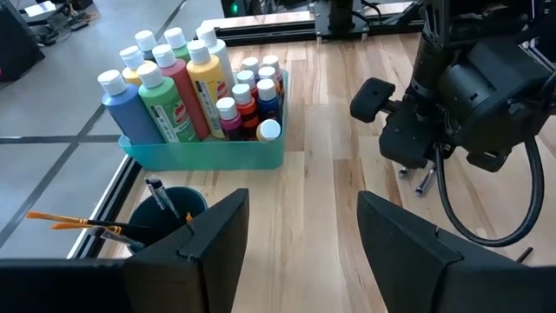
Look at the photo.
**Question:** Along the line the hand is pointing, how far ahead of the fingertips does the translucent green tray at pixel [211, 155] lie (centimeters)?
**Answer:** 30.2 centimeters

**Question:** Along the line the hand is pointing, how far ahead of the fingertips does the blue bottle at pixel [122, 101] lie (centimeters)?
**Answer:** 27.5 centimeters

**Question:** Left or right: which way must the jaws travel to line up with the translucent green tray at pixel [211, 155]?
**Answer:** Left

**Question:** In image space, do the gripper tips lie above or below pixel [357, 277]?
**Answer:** Above

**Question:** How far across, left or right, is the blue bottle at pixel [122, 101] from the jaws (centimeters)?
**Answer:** Left 21.8 centimeters

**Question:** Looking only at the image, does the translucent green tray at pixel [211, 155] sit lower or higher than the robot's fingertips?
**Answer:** Higher

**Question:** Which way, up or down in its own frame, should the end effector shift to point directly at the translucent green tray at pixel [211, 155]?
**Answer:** Down

